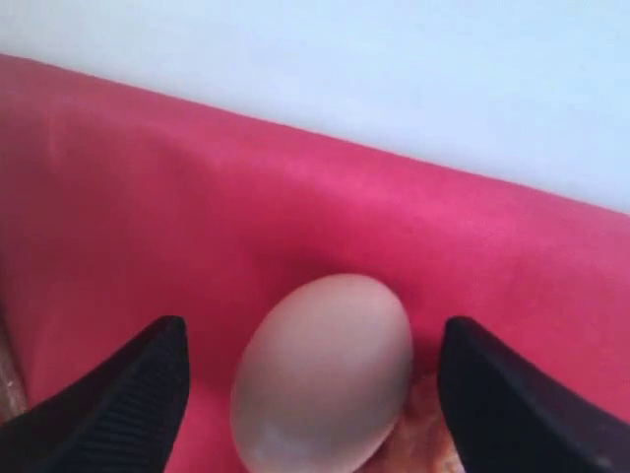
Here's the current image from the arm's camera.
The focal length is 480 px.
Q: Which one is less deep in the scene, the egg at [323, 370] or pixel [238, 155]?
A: the egg at [323, 370]
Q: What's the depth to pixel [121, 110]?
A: That's 14.1cm.
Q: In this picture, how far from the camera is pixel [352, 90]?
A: Maybe 13.9cm.
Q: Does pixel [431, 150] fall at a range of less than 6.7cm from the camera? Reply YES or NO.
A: NO
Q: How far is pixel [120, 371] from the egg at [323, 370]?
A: Around 4.1cm.
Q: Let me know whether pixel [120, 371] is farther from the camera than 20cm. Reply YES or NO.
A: NO
